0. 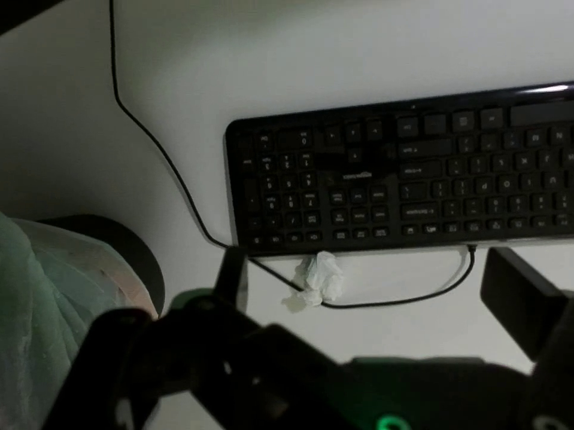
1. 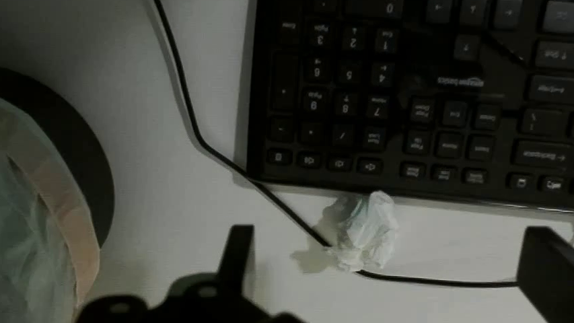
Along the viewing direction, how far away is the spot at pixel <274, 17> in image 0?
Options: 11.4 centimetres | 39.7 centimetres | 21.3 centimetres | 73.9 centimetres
39.7 centimetres
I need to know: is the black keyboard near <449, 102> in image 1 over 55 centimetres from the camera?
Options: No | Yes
No
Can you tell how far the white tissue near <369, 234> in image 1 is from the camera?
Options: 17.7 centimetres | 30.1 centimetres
30.1 centimetres
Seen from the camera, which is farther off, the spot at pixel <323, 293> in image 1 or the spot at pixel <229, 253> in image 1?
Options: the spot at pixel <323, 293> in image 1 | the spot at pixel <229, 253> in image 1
the spot at pixel <323, 293> in image 1
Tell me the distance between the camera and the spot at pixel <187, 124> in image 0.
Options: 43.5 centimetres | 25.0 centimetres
43.5 centimetres
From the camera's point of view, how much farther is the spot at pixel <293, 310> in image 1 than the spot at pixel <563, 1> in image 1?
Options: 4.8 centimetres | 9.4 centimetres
9.4 centimetres
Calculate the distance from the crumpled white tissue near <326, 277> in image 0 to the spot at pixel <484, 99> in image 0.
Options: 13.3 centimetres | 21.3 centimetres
21.3 centimetres
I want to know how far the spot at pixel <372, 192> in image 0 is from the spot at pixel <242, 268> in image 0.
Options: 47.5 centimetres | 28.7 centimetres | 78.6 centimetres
28.7 centimetres
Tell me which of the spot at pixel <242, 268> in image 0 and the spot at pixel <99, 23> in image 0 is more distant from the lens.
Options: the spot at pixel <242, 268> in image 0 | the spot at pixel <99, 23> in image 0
the spot at pixel <99, 23> in image 0
